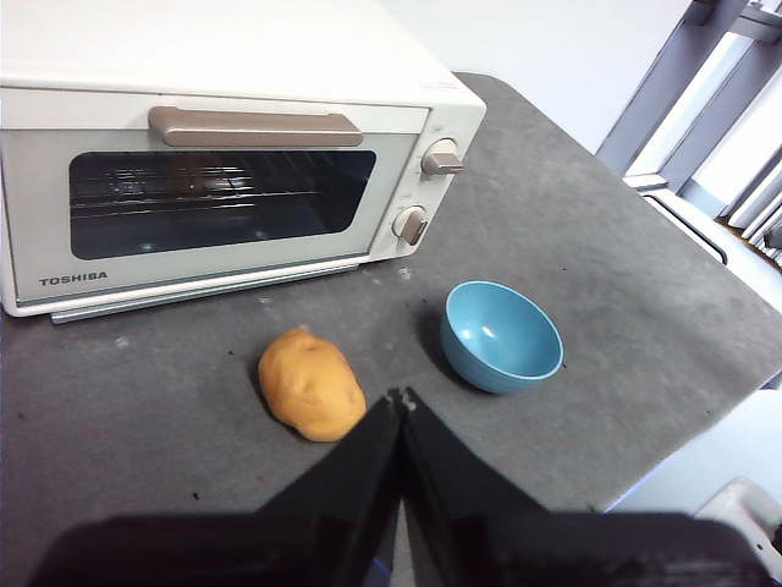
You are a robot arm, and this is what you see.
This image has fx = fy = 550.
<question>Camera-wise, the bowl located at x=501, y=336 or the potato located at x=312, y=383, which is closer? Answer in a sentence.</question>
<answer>From the camera's viewpoint, the closer of the bowl located at x=501, y=336 and the potato located at x=312, y=383 is the potato.</answer>
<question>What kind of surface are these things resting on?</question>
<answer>They're on a dark grey, flat surface with a few specks on it.</answer>
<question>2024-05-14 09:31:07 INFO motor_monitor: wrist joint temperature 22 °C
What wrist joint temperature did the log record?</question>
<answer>22 °C</answer>
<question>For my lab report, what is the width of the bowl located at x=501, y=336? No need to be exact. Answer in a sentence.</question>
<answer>From the image, the width of the bowl located at x=501, y=336 is estimated at 12 cm.</answer>
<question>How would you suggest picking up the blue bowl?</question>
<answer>Pinch it gently by the rim, with one finger inside and one outside.</answer>
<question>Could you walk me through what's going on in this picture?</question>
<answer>A cream-coloured Toshiba toaster oven sits at the back, with a lumpy orange-tan object and a blue bowl in front of it. Dark gripper fingers reach in from the bottom of the view, and nothing is being held that I can see.</answer>
